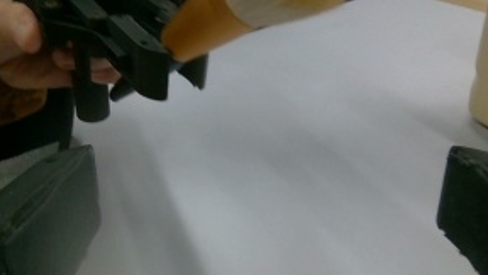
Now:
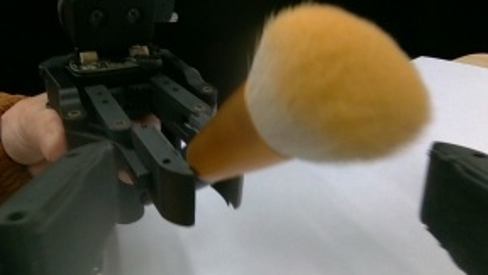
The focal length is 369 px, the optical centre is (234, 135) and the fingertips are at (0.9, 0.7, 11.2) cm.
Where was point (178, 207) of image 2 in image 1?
[153, 83]
